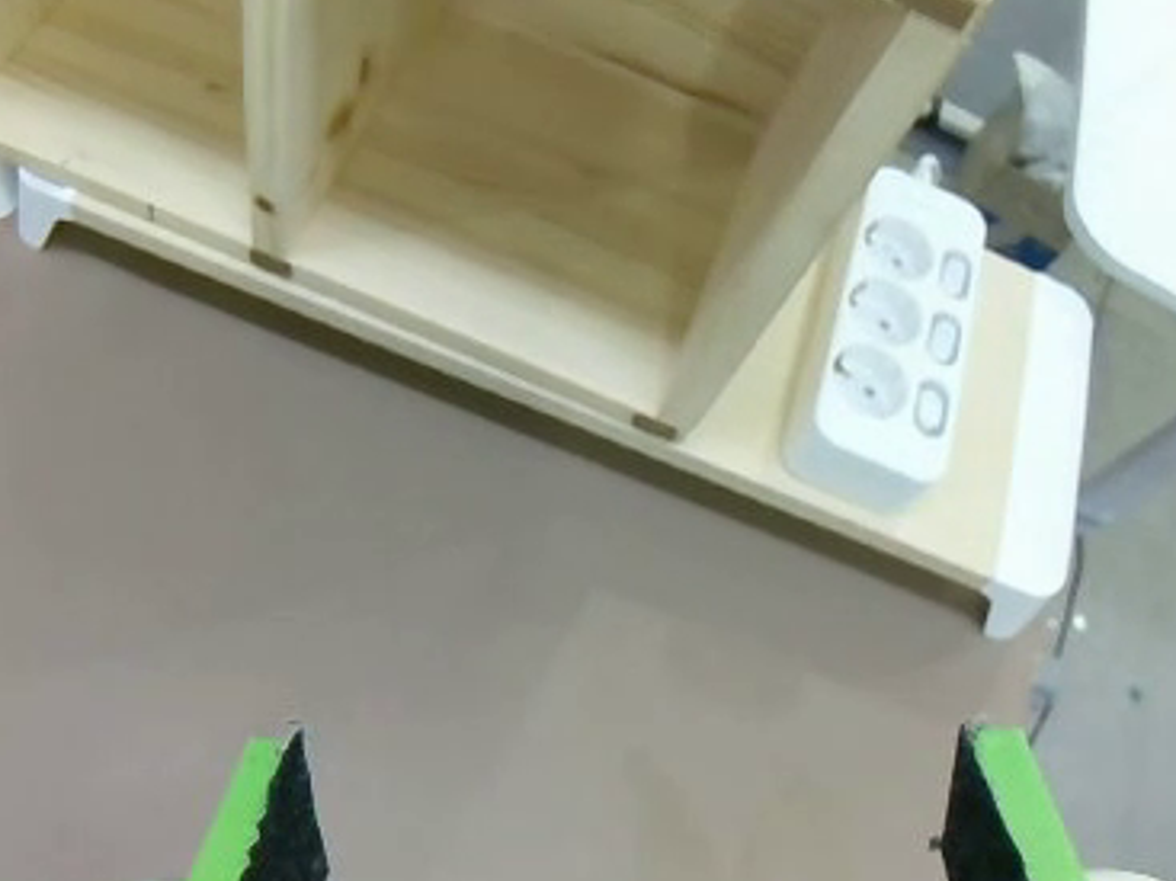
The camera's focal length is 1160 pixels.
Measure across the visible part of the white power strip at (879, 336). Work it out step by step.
Physical size ≈ 7.6 cm
Edge pixels: (817, 321), (966, 359)
Size in the image = √((966 - 817)² + (359 - 321)²) = 154 px
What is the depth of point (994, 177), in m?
1.784
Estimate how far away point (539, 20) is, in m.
0.573
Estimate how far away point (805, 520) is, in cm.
58.9
